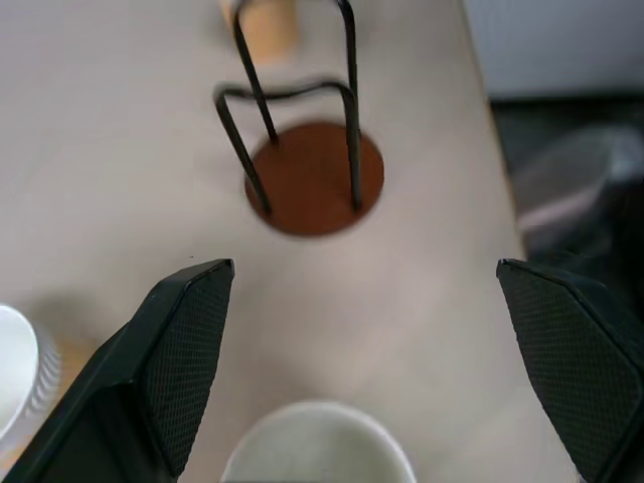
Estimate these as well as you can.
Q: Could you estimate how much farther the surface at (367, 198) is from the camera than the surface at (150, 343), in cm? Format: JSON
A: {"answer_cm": 22.5}
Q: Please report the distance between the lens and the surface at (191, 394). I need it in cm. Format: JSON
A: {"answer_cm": 7.5}
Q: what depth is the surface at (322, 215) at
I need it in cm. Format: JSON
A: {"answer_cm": 28.6}
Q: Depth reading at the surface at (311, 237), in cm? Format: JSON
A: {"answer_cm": 28.2}
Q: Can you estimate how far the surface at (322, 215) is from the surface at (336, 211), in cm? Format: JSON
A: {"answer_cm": 1.1}
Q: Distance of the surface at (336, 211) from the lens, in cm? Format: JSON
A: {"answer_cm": 28.6}
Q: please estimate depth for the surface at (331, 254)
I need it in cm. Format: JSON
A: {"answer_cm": 27.6}
